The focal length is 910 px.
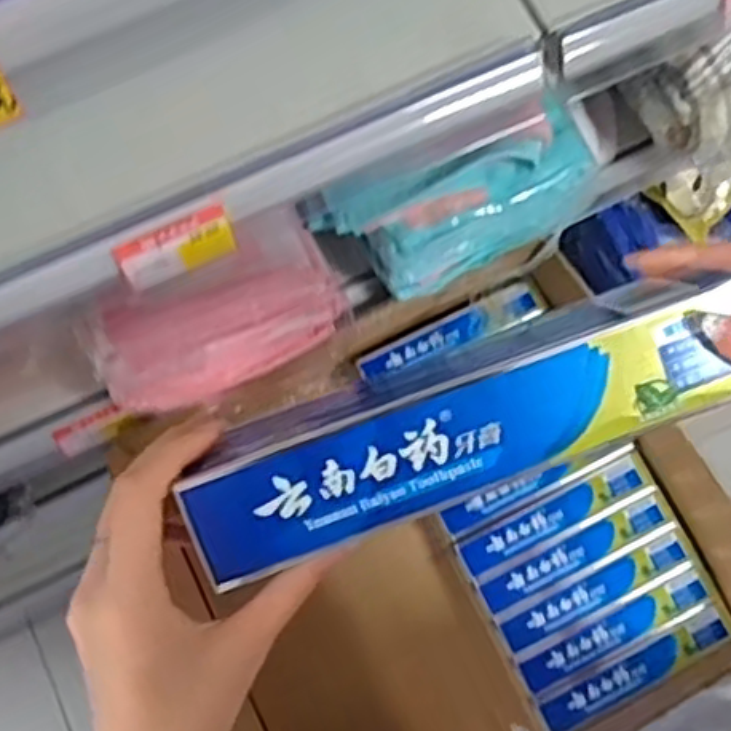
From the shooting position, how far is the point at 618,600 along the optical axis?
0.766 m

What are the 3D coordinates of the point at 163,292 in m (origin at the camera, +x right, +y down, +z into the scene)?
(-0.137, -0.049, 0.622)

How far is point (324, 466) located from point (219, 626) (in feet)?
0.226

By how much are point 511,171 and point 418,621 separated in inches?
15.64

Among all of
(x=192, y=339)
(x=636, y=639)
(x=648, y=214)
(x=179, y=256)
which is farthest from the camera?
(x=648, y=214)

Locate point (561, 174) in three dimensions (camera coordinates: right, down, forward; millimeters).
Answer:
(145, -141, 672)

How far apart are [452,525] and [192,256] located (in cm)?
35.1

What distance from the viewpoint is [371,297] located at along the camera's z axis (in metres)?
0.790

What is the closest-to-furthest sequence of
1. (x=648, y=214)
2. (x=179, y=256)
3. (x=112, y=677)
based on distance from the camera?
(x=112, y=677) → (x=179, y=256) → (x=648, y=214)

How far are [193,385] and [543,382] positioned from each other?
417 mm

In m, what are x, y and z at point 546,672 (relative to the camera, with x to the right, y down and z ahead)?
(0.151, 0.257, 0.751)

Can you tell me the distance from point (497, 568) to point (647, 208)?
0.552 m

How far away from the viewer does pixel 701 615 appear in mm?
760

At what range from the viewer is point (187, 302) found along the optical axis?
63.1cm

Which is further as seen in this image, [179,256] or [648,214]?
[648,214]

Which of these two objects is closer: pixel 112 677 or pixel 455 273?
pixel 112 677

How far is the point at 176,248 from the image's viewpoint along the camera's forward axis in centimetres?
55.1

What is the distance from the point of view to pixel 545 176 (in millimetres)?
667

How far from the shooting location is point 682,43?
2.269ft

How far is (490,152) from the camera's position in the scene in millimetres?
648

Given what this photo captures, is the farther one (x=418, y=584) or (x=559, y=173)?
(x=418, y=584)

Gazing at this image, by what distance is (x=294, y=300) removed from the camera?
0.665 meters

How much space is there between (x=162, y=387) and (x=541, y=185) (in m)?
0.321
